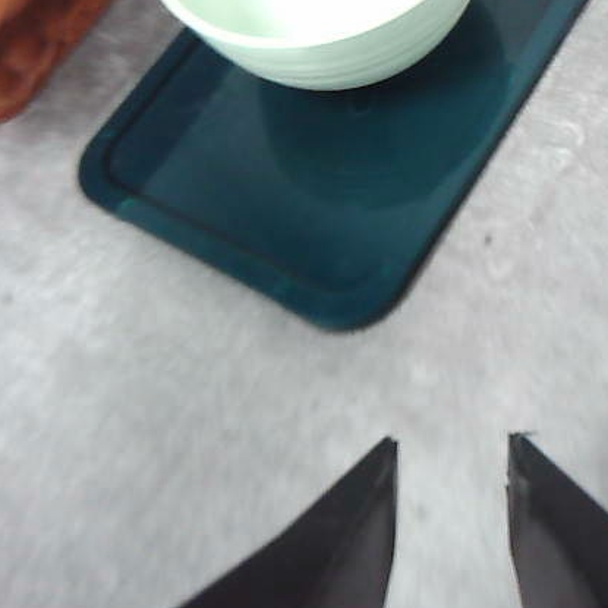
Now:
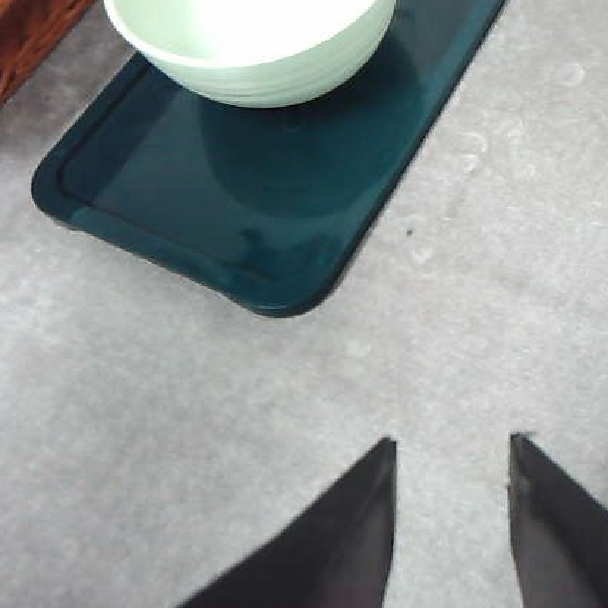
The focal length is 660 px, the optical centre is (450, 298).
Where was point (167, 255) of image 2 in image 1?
[219, 256]
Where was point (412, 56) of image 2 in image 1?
[498, 30]
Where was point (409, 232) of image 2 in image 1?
[487, 240]
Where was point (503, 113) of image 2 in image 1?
[604, 98]
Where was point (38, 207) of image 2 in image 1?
[85, 194]
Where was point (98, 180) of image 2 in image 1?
[149, 166]
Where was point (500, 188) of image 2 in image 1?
[597, 190]
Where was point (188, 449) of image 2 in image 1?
[234, 479]
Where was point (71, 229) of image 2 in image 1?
[118, 220]
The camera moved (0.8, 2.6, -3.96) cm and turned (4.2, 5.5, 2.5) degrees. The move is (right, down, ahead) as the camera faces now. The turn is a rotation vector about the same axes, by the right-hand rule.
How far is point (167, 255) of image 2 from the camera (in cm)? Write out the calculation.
Match in image 1: (219, 256)
Lens distortion: small
With the camera's turn undone = (219, 256) rotated by (-4.2, -5.5, -2.5) degrees = (145, 316)
Parallax in y = 316 - 255 = 61 px
Pixels from centre = 316 - 298 = 18 px
Depth = (focal length × move down - pixels from centre × move ahead) / parallax = (660 × 2.6 - 18 × (-3.96)) / 61 = (1716 - (-71.28)) / 61 = 1787.28 / 61 = 29.3 cm
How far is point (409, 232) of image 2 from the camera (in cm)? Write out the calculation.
Match in image 1: (487, 240)
Lens distortion: small
With the camera's turn undone = (487, 240) rotated by (-4.2, -5.5, -2.5) degrees = (422, 288)
Parallax in y = 288 - 232 = 56 px
Pixels from centre = 288 - 298 = -10 px
Depth = (focal length × move down - pixels from centre × move ahead) / parallax = (660 × 2.6 - (-10) × (-3.96)) / 56 = (1716 - 39.6) / 56 = 1676.4 / 56 = 29.9 cm
